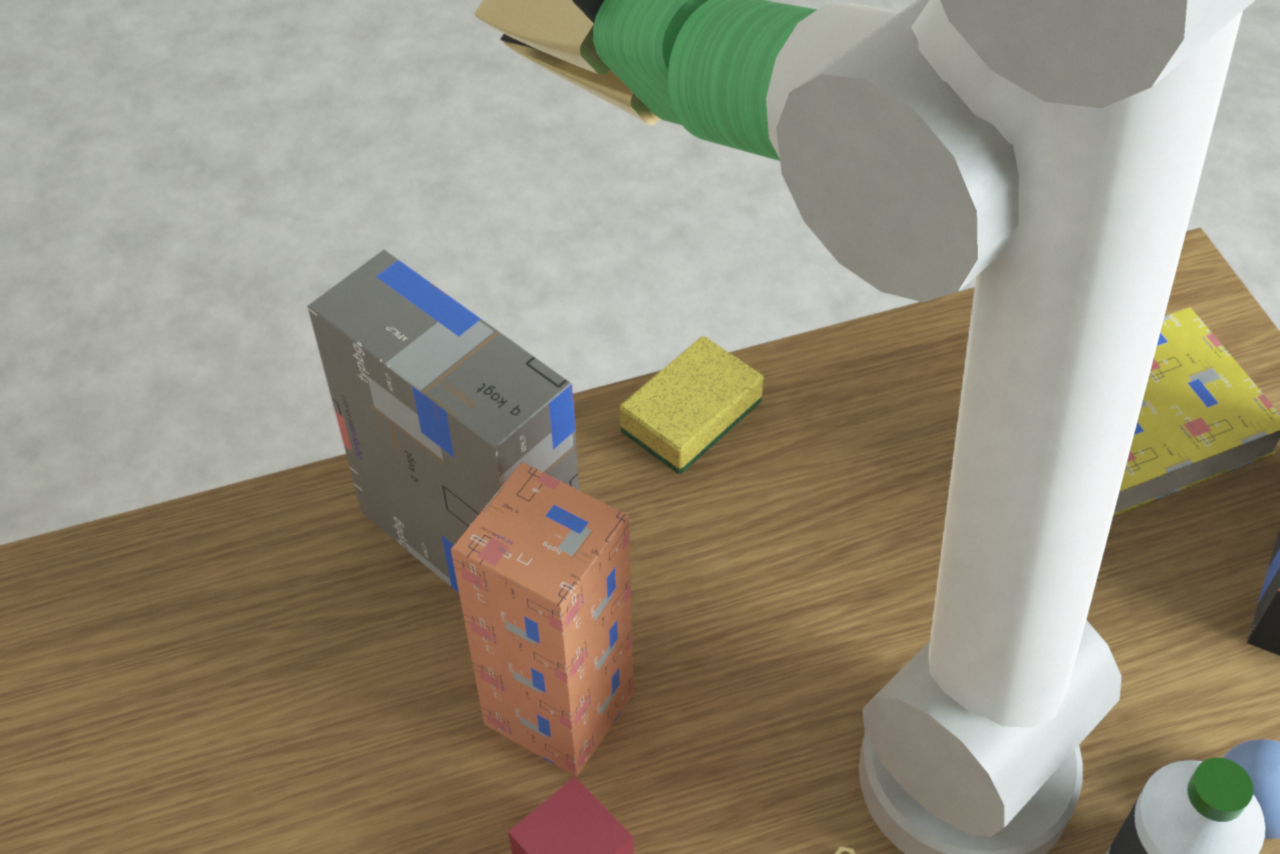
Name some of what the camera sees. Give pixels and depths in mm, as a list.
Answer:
- box (434,406): 876 mm

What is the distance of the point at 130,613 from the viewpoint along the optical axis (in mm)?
1039

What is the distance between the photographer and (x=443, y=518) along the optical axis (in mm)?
977

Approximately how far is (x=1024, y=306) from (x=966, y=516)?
0.479ft

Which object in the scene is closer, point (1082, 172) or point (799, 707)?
point (1082, 172)

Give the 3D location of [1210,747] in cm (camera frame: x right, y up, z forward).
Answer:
(34.9, -19.6, 97.5)

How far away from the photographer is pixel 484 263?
2.300m

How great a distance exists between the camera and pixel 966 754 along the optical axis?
0.827 m

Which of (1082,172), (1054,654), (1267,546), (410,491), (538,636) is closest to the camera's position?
(1082,172)

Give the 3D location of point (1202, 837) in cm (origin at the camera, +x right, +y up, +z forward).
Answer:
(29.2, -21.3, 82.8)

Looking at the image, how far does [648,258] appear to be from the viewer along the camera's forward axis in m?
2.303

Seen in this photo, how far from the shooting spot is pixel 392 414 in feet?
3.044

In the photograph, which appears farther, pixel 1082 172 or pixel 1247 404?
pixel 1247 404

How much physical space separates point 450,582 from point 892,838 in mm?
325

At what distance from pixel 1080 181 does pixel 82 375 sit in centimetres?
186.5

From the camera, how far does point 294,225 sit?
92.48 inches

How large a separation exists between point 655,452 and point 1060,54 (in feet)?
2.070

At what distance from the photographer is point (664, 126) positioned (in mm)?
2471
